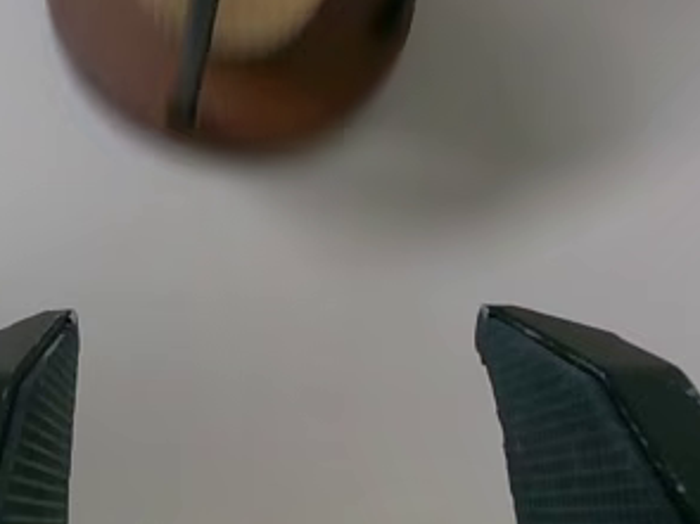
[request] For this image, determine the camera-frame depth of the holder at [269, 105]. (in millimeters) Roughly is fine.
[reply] 262 millimeters
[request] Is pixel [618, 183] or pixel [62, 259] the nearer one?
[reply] pixel [62, 259]
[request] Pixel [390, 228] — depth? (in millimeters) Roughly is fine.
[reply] 269 millimeters
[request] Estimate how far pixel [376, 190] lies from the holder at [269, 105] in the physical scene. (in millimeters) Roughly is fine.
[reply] 38 millimeters
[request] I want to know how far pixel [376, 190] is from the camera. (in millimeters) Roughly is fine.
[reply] 269 millimeters
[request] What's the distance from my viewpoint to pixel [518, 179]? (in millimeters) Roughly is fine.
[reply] 280 millimeters
